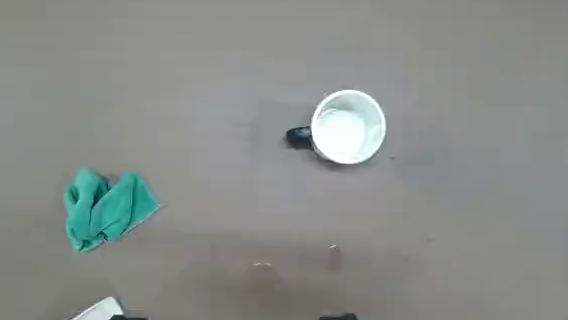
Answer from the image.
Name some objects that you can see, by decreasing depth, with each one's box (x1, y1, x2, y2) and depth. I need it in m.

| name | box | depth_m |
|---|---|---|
| white mug | [286, 90, 386, 165] | 0.573 |
| green cloth | [64, 169, 160, 252] | 0.565 |

